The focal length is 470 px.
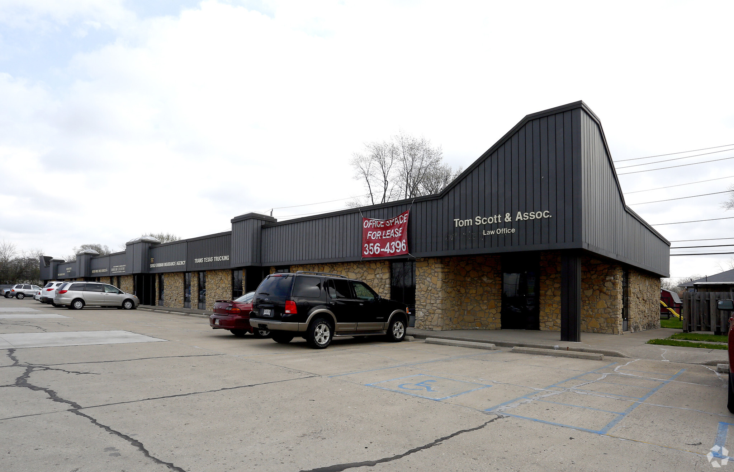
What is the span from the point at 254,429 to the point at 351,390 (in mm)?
2265

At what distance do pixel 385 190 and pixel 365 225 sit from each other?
25840mm

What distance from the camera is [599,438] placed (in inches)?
195

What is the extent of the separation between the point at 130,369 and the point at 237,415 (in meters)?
3.82

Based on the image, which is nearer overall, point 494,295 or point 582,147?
point 582,147

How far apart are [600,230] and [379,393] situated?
10.6 metres

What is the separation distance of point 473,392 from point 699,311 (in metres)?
15.9

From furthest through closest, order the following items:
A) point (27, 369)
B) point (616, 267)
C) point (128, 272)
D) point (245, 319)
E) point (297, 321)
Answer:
1. point (128, 272)
2. point (616, 267)
3. point (245, 319)
4. point (297, 321)
5. point (27, 369)

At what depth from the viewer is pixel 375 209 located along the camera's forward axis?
1906 centimetres

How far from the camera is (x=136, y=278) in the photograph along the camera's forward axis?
132 feet

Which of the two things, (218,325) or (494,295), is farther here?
(494,295)

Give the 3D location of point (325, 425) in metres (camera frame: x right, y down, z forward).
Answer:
(-0.47, 2.10, 5.21)

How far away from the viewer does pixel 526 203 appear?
14102 millimetres

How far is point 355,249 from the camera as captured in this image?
19656 millimetres

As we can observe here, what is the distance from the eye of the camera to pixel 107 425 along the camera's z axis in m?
4.98

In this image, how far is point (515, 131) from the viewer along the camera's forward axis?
14.6 metres

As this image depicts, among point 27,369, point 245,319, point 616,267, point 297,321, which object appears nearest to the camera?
point 27,369

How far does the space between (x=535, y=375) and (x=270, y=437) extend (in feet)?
18.6

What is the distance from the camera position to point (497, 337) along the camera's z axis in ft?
46.9

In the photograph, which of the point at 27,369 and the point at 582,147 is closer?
the point at 27,369

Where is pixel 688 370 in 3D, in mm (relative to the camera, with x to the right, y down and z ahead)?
(6511, 2722, 9484)

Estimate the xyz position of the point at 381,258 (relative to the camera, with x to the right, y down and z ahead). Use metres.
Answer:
(0.57, 0.91, 18.61)

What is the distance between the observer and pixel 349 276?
20969 millimetres
